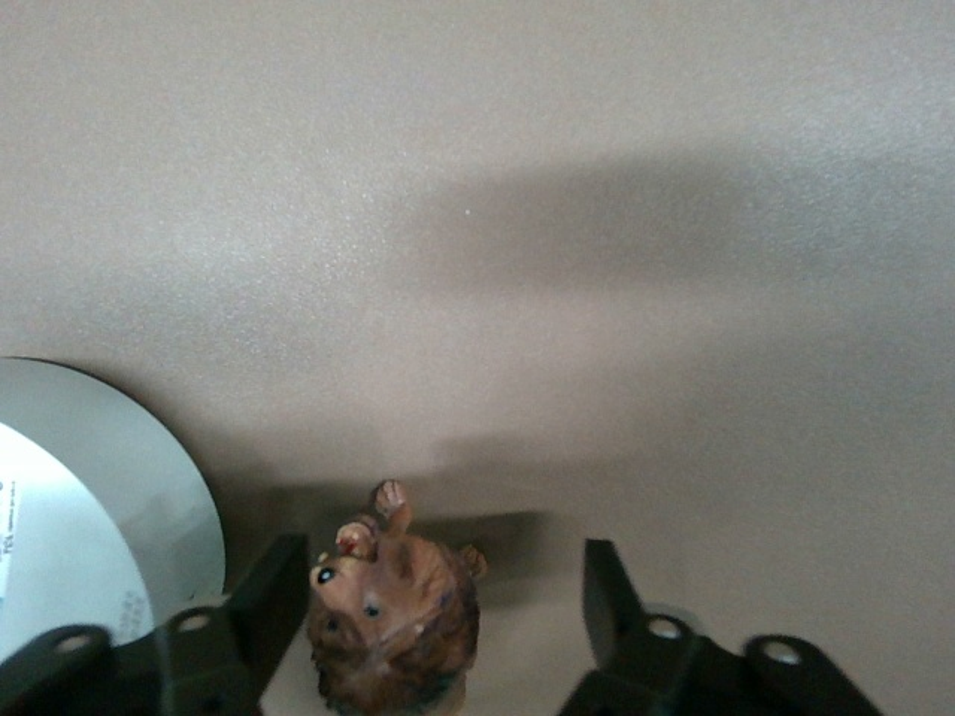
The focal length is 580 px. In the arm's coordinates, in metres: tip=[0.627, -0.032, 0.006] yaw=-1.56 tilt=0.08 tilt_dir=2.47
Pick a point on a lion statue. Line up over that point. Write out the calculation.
Lion statue: pixel (396, 619)
Going straight down, the gripper lands at: (447, 574)
Offset right in the picture ~ -0.002 m
Offset up in the picture ~ 0.024 m, after correcting for the viewing angle (in raw pixels, the point is below the landing spot)
Picture right, in the arm's axes = (cos(yaw), sin(yaw)) = (cos(-1.56), sin(-1.56)) = (0.011, -1.000)
Picture up, in the arm's axes = (-sin(yaw), cos(yaw)) = (1.000, 0.011)
Move = offset right * picture right + offset up * picture up = -0.002 * (0.011, -1.000) + 0.024 * (1.000, 0.011) = (0.024, 0.002) m
Goal = tip + move = (0.627, -0.032) + (0.024, 0.002) = (0.651, -0.030) m
Distance to move = sqrt(0.024**2 + 0.002**2) = 0.024 m
Lined up to begin with (within 0.02 m)? 0.024 >= 0.02, so no
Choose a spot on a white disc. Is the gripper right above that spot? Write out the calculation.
White disc: pixel (91, 506)
Going straight down, the gripper lands at: (447, 574)
Offset right in the picture ~ -0.080 m
Offset up in the picture ~ 0.034 m
Picture right, in the arm's axes = (cos(yaw), sin(yaw)) = (cos(-1.56), sin(-1.56)) = (0.011, -1.000)
Picture up, in the arm's axes = (-sin(yaw), cos(yaw)) = (1.000, 0.011)
Move = offset right * picture right + offset up * picture up = -0.080 * (0.011, -1.000) + 0.034 * (1.000, 0.011) = (0.033, 0.080) m
Goal = tip + move = (0.627, -0.032) + (0.033, 0.080) = (0.660, 0.048) m
Distance to move = sqrt(0.033**2 + 0.080**2) = 0.087 m
Lined up (within 0.02 m)? 0.087 >= 0.02, so no
